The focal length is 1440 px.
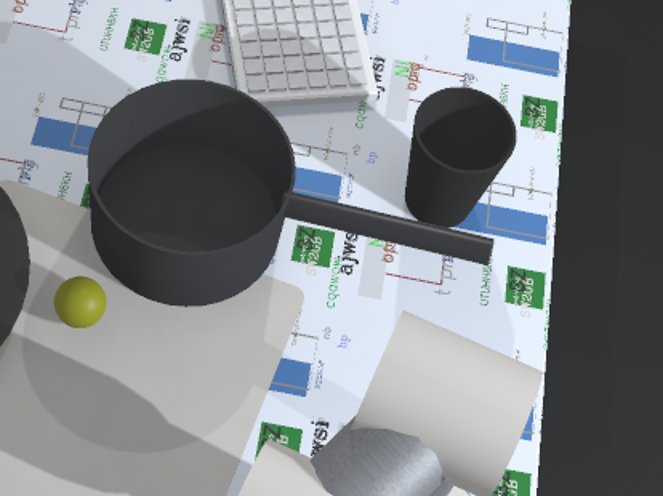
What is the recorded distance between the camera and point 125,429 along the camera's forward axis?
1.148m

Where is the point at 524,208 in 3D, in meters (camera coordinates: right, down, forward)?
(0.174, -0.036, 1.304)

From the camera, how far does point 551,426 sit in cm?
213.7

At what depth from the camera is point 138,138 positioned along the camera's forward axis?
1.249m

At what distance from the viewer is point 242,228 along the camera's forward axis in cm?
124.8

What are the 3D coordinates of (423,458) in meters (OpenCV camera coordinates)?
(0.049, 0.112, 0.773)

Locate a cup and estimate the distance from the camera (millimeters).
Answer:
[460, 143], 1272 millimeters

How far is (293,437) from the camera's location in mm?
1165

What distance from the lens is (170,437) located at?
1.150 metres

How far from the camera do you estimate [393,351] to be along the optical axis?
77.3cm

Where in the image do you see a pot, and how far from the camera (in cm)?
(215,196), 126.0 cm

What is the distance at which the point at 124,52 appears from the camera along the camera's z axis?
132.7 centimetres
